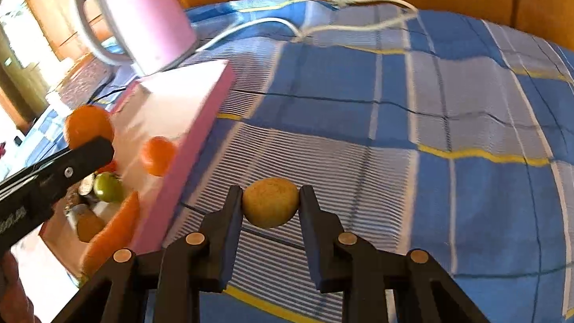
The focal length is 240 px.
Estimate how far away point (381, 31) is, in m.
0.306
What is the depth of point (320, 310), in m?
0.118
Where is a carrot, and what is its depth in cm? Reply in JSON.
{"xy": [111, 233], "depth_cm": 16.3}
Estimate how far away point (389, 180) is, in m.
0.173
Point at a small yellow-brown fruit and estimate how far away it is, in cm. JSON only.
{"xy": [270, 202], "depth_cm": 10.8}
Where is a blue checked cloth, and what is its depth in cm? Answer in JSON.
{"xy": [414, 104], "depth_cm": 22.0}
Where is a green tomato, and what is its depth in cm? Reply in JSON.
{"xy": [108, 187], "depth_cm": 20.8}
